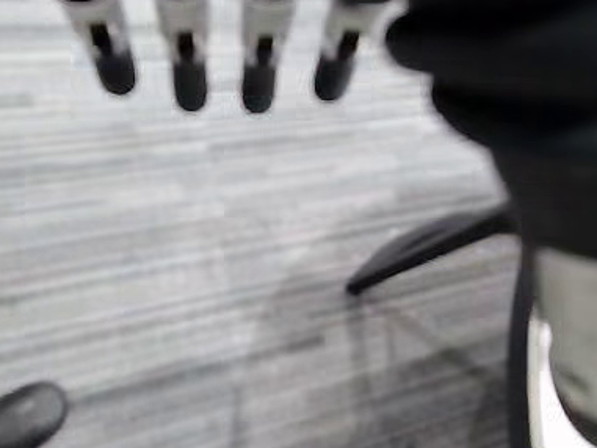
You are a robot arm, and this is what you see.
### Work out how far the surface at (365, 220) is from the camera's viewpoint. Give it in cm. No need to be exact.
78 centimeters.

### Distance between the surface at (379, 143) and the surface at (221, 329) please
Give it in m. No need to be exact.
0.42 meters.

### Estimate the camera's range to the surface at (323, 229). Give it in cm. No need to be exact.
75 centimeters.

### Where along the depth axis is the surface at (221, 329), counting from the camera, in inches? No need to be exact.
25 inches.

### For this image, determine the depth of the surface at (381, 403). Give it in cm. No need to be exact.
69 centimeters.

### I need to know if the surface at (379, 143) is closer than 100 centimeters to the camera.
Yes.

